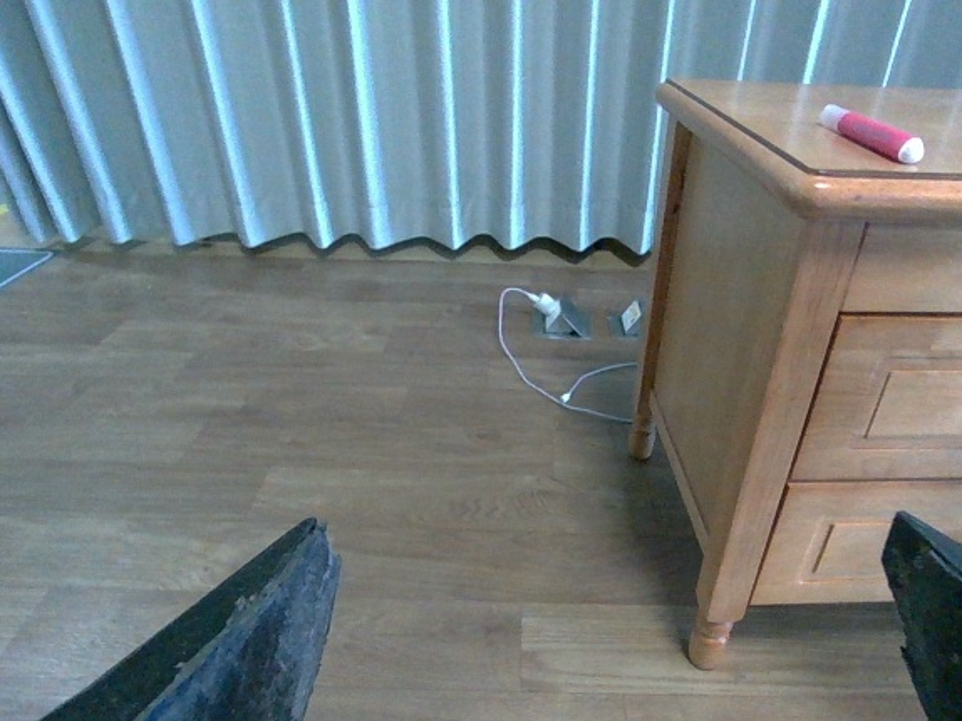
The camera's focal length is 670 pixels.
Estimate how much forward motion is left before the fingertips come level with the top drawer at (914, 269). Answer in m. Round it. 0.34 meters
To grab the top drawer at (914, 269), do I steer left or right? Right
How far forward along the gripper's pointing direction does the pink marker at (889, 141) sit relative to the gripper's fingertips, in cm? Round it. 37 centimeters
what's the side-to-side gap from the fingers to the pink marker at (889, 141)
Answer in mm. Right 216 millimeters
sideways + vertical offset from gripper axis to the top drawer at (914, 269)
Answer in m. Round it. Right 0.24 meters / down 0.07 meters
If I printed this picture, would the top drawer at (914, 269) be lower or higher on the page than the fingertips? Higher
